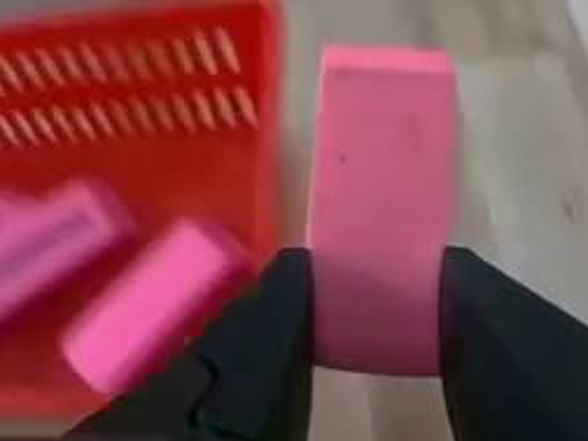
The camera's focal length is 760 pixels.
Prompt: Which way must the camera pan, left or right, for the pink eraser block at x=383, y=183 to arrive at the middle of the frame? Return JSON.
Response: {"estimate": "right"}

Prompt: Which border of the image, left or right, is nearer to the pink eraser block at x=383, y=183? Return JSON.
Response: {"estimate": "right"}

